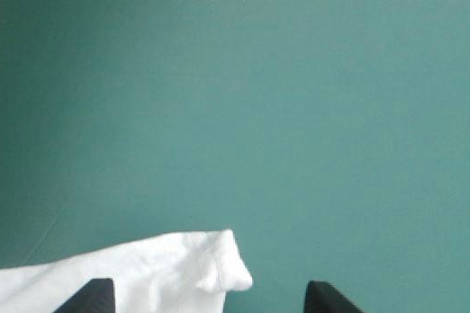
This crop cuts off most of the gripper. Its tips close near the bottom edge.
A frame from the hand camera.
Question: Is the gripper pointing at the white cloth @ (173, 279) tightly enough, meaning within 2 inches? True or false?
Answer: true

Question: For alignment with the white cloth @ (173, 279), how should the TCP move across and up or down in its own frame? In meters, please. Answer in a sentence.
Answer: The alignment correction needed for the white cloth @ (173, 279) in the tool frame is 0.016 meters to the left and 0.030 meters down.

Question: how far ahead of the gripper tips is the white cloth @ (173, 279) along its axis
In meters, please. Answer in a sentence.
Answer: Counting only the direction the gripper points, the white cloth @ (173, 279) is ahead of the jaw tips by 0.066 meters.

